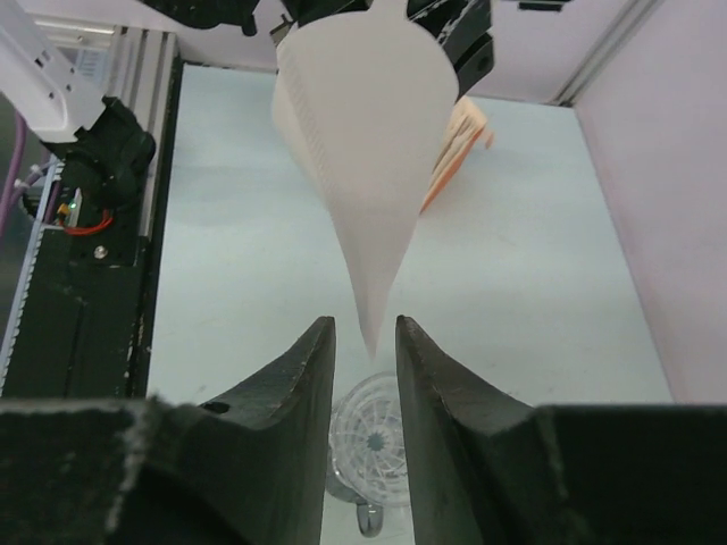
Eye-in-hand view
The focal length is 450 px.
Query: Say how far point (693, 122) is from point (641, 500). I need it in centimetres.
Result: 78.0
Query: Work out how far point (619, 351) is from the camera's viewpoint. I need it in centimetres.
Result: 65.0
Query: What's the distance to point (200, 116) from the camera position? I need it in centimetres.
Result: 66.1
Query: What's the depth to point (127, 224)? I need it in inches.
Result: 21.9
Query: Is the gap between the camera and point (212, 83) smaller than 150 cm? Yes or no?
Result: yes
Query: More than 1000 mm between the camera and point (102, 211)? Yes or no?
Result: no
